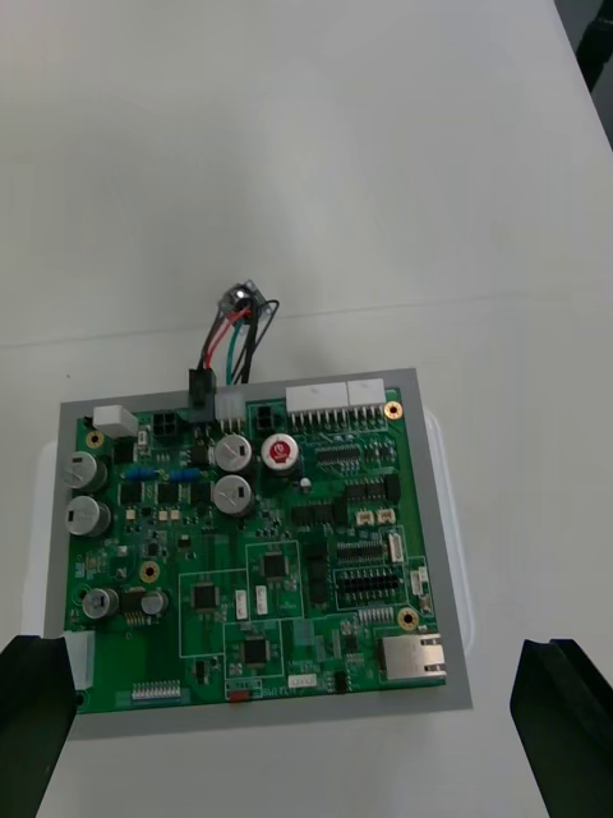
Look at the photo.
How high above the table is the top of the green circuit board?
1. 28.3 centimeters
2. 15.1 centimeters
2
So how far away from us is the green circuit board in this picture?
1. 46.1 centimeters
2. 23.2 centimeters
2
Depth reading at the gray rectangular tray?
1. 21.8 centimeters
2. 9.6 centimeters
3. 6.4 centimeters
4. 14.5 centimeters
1
